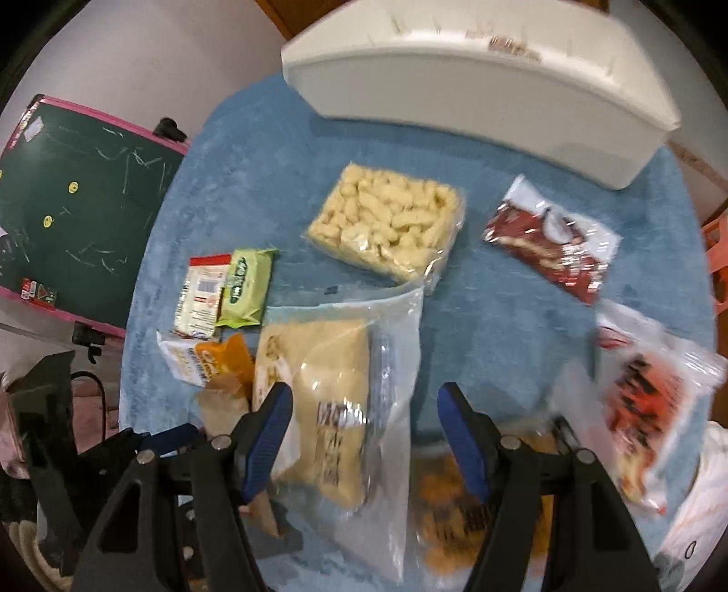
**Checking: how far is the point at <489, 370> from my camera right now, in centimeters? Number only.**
14.5

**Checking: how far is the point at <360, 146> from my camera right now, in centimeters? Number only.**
21.3

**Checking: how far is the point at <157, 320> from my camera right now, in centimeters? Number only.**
26.9

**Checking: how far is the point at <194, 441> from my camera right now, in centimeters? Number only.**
18.6

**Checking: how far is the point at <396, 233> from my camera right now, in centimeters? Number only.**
15.2

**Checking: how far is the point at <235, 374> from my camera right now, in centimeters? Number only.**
17.3

